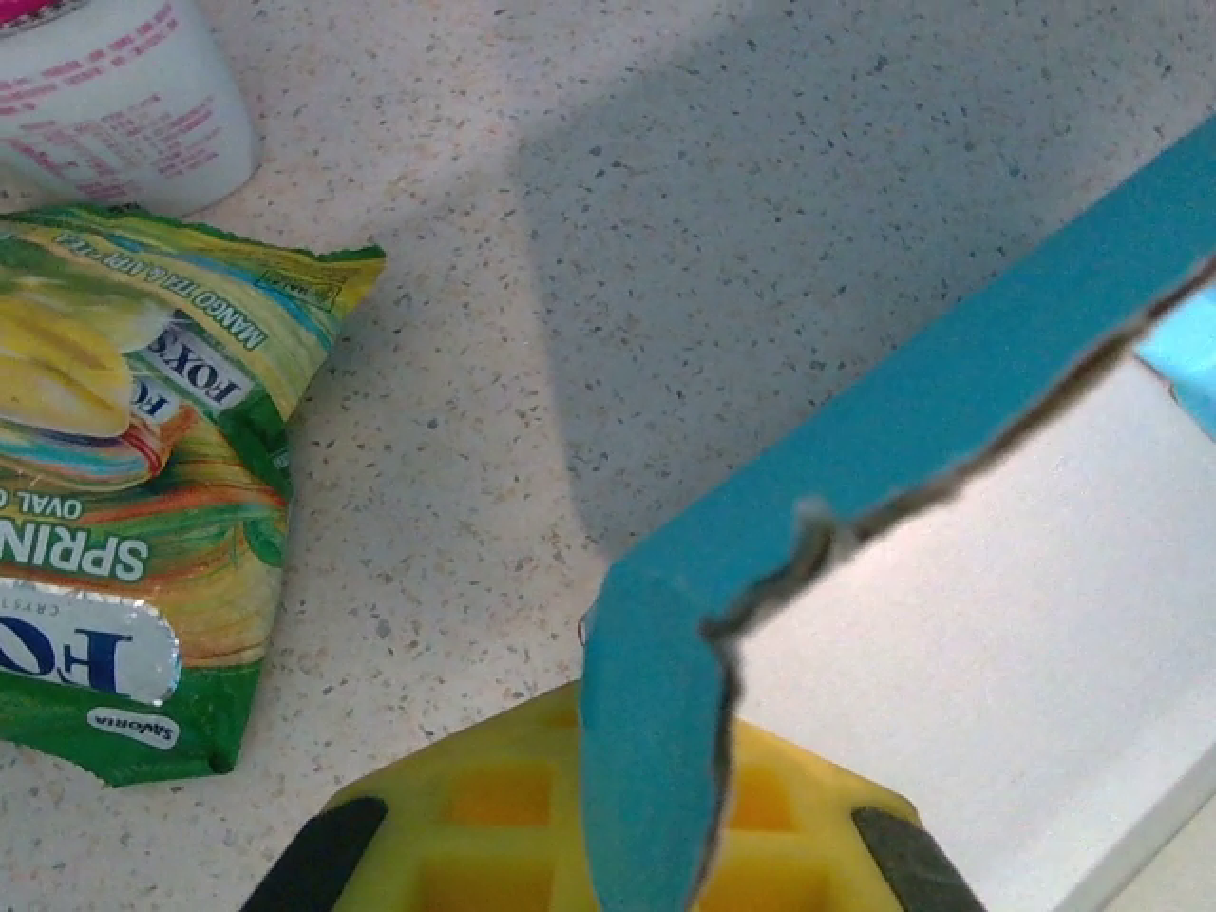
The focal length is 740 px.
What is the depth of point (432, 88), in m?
0.261
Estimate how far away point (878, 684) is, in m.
0.205
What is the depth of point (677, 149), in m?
0.254
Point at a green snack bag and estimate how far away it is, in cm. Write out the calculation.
Location: (133, 475)
Opposite edges: (108, 782), (195, 223)
Span in pixels = √((195 − 108)² + (782 − 223)²) = 566 px
Real span ≈ 15.9 cm
Depth = focal length × real span ÷ span in pixels = 740 × 15.9 ÷ 566 = 20.8 cm
